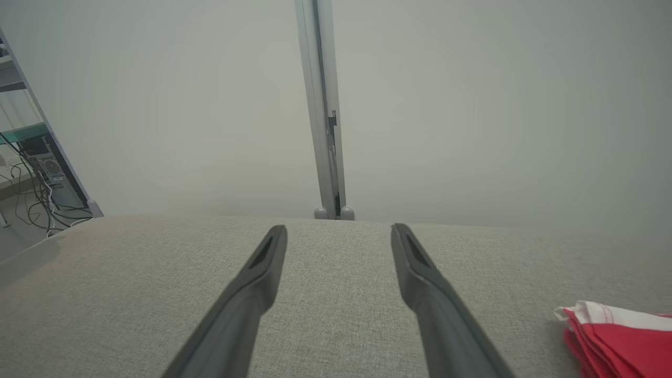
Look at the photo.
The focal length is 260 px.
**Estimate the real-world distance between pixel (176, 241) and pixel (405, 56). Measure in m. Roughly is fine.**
0.55 m

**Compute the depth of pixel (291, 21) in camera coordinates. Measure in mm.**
537 mm

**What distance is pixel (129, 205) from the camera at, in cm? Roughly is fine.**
97 cm

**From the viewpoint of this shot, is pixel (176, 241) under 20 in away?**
yes

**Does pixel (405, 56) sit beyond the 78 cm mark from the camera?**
no

